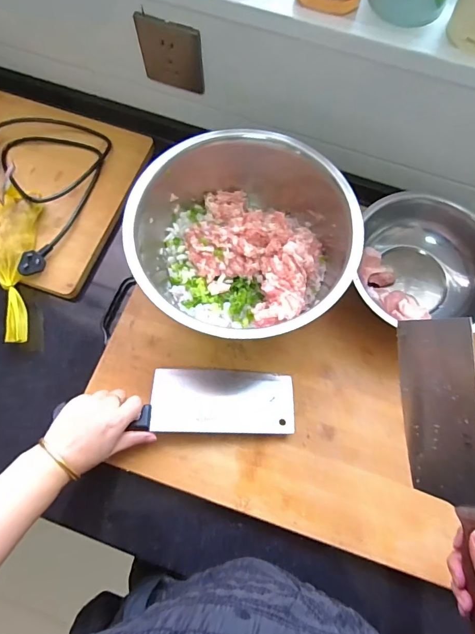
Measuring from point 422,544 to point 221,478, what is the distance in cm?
24.6

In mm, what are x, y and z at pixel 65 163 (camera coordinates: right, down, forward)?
(-269, -241, 622)

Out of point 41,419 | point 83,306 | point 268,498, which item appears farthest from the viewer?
point 83,306

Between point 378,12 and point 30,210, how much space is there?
0.51m

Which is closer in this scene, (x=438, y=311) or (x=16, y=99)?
(x=438, y=311)

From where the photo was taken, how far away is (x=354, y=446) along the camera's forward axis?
48.0 centimetres

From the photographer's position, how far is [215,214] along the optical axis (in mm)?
547

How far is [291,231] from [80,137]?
0.39m

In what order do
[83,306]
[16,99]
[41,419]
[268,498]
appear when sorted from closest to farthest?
[268,498]
[41,419]
[83,306]
[16,99]

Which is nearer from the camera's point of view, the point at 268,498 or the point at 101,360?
the point at 268,498

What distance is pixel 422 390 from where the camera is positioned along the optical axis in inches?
14.94

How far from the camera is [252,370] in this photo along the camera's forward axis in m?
0.51

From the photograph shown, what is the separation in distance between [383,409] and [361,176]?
35.3 centimetres

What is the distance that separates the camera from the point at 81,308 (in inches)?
22.23

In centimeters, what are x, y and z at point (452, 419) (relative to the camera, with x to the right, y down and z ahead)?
(20.1, 9.5, 35.1)

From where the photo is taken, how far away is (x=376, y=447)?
478 millimetres

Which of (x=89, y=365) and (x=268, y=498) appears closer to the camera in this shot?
(x=268, y=498)

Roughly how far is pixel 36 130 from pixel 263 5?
412 mm

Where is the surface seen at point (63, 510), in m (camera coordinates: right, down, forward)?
(-0.211, 0.235, 0.476)

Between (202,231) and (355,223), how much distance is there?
198 mm

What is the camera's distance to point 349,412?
492 mm

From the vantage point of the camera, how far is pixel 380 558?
17.12 inches

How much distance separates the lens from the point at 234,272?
19.93 inches
